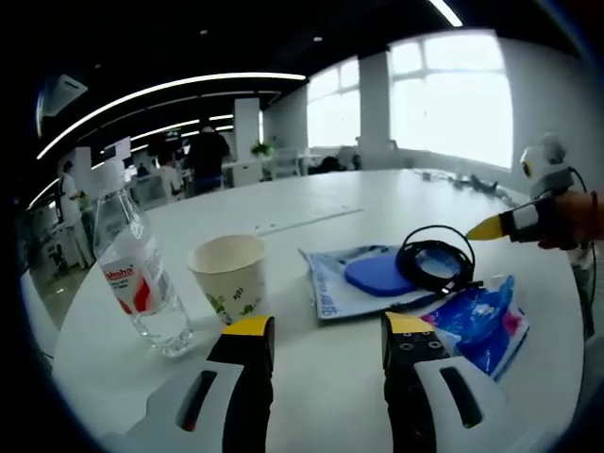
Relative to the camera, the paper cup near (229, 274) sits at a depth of 13.3 cm.
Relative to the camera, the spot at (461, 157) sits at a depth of 179.8 cm.
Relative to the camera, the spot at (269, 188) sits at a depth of 78.8 cm.
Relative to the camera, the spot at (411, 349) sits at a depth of 7.0 cm.
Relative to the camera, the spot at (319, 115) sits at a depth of 373.3 cm.
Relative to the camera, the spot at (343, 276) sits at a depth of 24.0 cm.
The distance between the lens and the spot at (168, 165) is 184.7 cm.
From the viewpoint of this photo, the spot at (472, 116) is 148.7 cm away.
